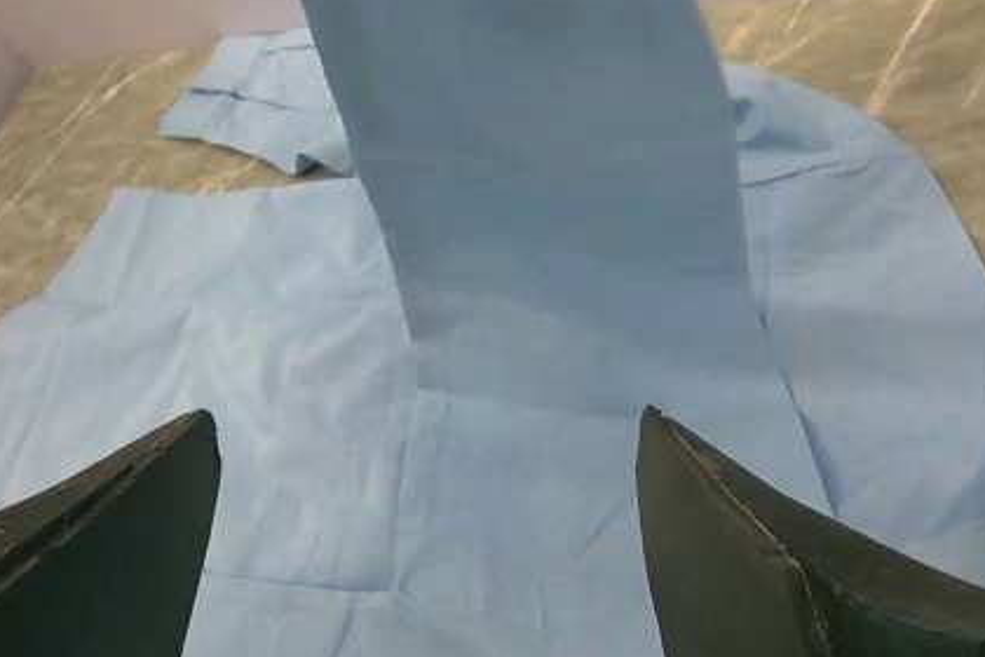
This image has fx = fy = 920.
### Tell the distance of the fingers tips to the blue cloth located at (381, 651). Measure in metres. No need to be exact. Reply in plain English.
The gap from the gripper tips to the blue cloth located at (381, 651) is around 0.31 m.

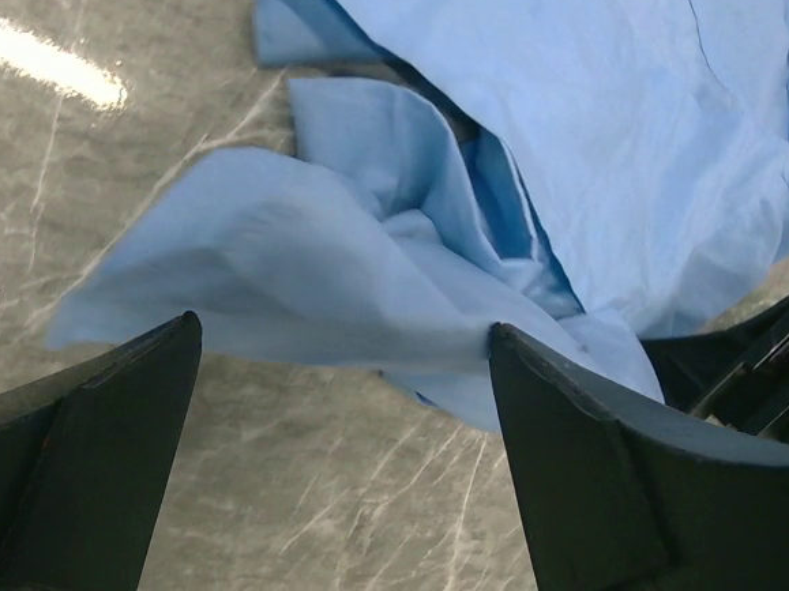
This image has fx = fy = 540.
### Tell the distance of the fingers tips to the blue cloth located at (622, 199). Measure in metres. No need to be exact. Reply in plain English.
The gap from the gripper tips to the blue cloth located at (622, 199) is around 0.28 m.

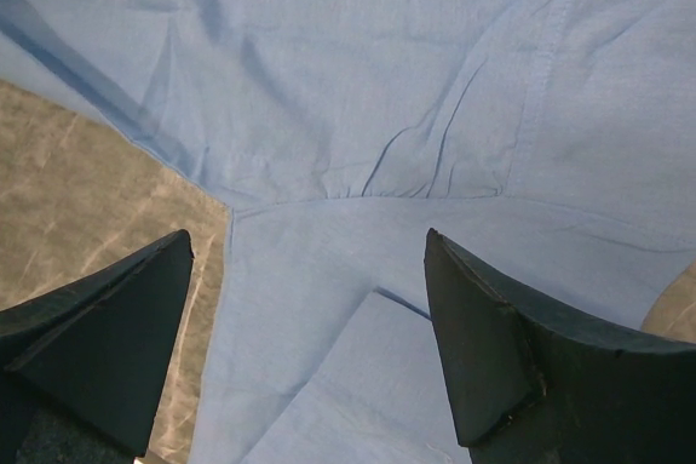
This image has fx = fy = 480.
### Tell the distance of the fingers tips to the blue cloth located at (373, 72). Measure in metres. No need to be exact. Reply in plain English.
The gap from the gripper tips to the blue cloth located at (373, 72) is around 0.12 m.

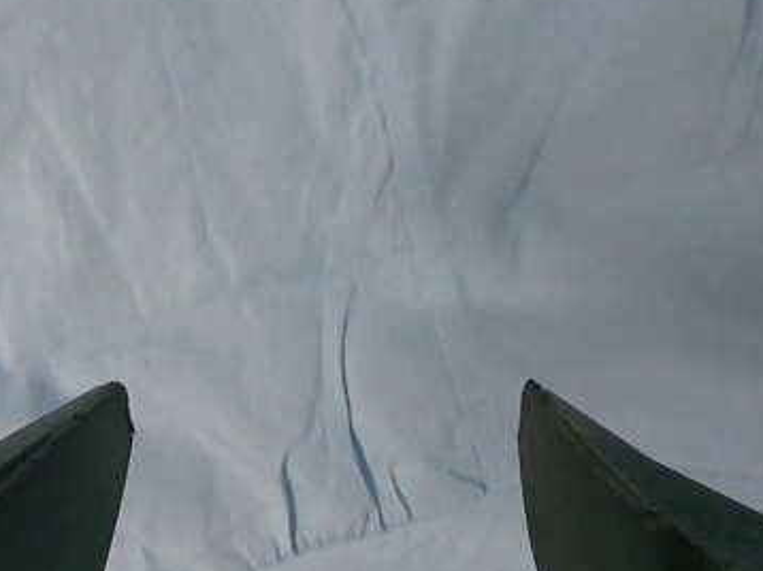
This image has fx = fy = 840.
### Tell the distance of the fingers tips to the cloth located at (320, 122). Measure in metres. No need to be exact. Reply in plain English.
The gap from the gripper tips to the cloth located at (320, 122) is around 0.09 m.

